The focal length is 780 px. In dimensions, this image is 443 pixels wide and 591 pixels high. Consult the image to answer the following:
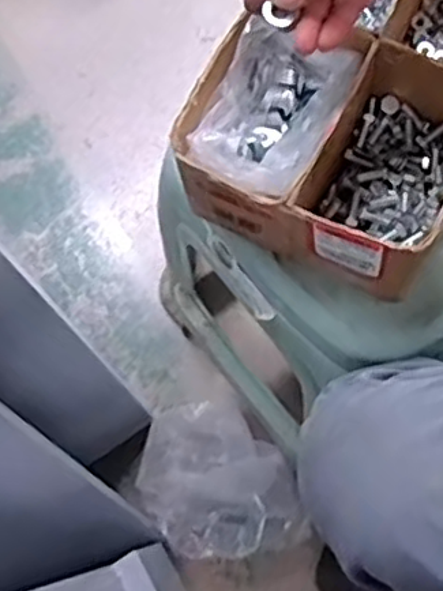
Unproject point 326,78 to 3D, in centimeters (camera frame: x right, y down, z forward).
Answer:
(7.5, -15.6, 54.2)

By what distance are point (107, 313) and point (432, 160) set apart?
0.60 m

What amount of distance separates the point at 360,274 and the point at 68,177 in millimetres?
680

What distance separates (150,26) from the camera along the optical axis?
115.9cm

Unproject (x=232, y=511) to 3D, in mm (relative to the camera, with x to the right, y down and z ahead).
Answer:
(15, 241, 925)

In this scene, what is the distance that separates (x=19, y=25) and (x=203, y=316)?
1.969 feet

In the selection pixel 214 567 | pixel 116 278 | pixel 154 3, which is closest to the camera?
pixel 214 567

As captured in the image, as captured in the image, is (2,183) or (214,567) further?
(2,183)

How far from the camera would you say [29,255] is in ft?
3.48

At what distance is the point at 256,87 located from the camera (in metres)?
0.55

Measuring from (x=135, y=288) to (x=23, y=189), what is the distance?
0.706 ft

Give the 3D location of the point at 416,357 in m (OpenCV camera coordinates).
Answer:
(0.134, 0.042, 0.534)

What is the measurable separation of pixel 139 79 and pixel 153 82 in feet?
0.07

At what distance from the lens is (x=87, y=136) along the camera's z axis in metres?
1.12

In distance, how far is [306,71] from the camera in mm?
545

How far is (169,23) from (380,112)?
696mm

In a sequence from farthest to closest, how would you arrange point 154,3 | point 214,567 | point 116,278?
point 154,3 → point 116,278 → point 214,567

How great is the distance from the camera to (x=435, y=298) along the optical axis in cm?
54.9

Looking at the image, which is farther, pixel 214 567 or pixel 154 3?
pixel 154 3

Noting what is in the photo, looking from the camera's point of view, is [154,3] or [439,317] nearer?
[439,317]

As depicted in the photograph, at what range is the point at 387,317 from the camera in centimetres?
54.7

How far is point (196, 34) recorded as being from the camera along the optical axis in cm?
114.9

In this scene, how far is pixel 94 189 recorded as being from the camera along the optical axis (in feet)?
3.62
